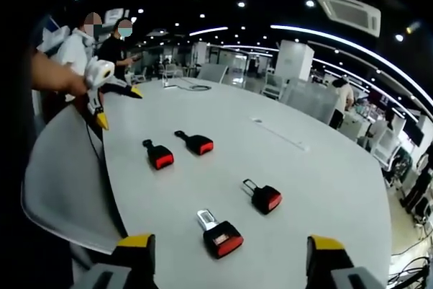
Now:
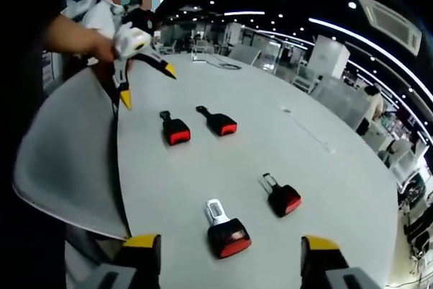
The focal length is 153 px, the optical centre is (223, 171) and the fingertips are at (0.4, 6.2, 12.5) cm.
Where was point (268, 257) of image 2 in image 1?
[262, 250]
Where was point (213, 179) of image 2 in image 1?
[199, 192]
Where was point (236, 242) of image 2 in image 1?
[230, 241]
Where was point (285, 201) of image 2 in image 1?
[266, 199]
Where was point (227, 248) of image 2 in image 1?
[223, 247]
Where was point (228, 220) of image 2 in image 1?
[219, 224]
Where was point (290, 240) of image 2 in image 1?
[279, 232]
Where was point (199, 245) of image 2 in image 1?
[197, 249]
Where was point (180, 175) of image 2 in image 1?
[170, 194]
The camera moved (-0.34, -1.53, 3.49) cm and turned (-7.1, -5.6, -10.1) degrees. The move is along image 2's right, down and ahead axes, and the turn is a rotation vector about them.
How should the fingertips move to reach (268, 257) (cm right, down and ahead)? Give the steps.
Match in image 1: (262, 250)
Lens distortion: too large to triangulate
Depth by eye ≈ 19.4 cm
Right of the camera ≈ 6.7 cm
Down from the camera ≈ 12.8 cm
Offset = (right, down, depth) - fingertips = (6.7, 12.8, 19.4) - (0.4, 6.2, 12.5) = (6.3, 6.6, 6.9) cm
Would the fingertips close on that exact spot? no
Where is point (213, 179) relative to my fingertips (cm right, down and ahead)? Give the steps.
Match in image 1: (199, 192)
Lens distortion: small
With the camera's turn undone = (199, 192) rotated by (7.1, 5.6, 10.1) degrees = (213, 170)
Disparity in y = 170 - 179 = -9 px, too small to triangulate
Depth by eye ≈ 27.2 cm
Right of the camera = (x - centre x) · depth / focal length = (213 - 223) · 27.2 / 153 = -1.8 cm
Down from the camera = (y - centre y) · depth / focal length = (179 - 171) · 27.2 / 153 = 1.4 cm
Offset = (right, down, depth) - fingertips = (-1.8, 1.4, 27.2) - (0.4, 6.2, 12.5) = (-2.2, -4.8, 14.7) cm
Would the fingertips close on that exact spot? no
